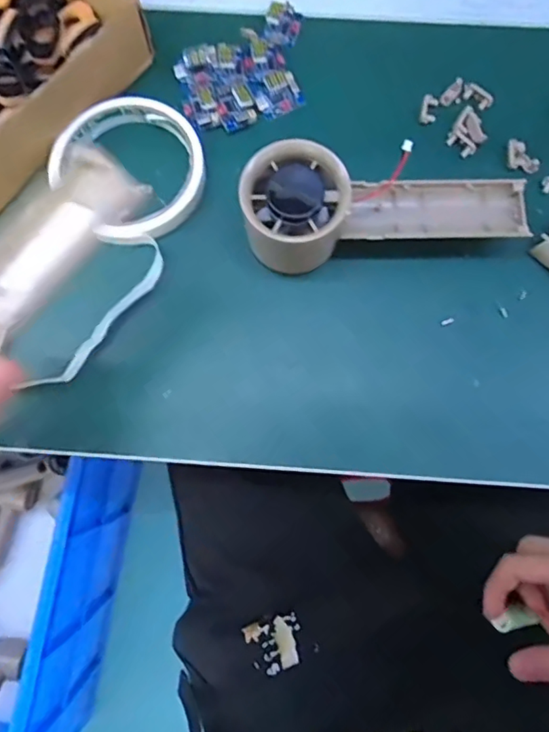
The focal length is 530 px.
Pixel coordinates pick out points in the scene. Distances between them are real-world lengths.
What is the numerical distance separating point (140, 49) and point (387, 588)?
16.14 inches

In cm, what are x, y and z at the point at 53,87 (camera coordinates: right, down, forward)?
(-13.1, -16.5, 30.4)

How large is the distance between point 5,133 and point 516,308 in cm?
31.8

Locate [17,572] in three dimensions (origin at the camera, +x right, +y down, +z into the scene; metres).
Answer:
(-0.440, 0.351, 0.938)

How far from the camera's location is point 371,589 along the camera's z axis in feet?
1.328

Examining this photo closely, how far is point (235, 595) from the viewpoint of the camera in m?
0.414

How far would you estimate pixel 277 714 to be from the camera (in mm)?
392

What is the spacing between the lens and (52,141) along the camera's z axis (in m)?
0.324

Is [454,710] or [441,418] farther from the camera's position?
[454,710]

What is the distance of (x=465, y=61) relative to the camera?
34.5 cm

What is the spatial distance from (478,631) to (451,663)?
0.096 ft

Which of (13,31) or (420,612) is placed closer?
(13,31)

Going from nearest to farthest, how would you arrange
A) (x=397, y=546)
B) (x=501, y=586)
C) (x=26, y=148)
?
1. (x=26, y=148)
2. (x=501, y=586)
3. (x=397, y=546)

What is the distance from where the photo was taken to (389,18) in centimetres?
34.8

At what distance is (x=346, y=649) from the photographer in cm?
39.7

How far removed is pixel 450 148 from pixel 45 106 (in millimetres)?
252

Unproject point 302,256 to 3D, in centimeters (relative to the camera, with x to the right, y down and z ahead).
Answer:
(1.7, -6.8, 32.1)

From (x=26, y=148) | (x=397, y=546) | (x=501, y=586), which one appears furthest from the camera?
(x=397, y=546)

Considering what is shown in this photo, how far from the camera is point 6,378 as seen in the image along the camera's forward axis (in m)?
0.218

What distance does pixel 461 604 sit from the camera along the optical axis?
39.2 centimetres

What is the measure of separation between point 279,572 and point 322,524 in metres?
0.047

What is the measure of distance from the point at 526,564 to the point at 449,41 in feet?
1.151
